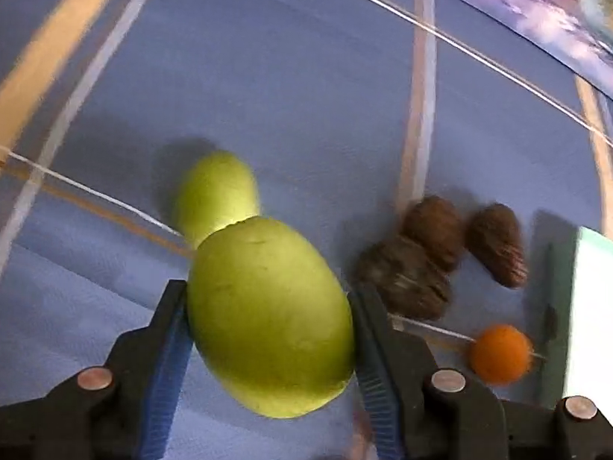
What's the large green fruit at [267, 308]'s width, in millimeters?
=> 35
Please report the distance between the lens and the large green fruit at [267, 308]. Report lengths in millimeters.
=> 93
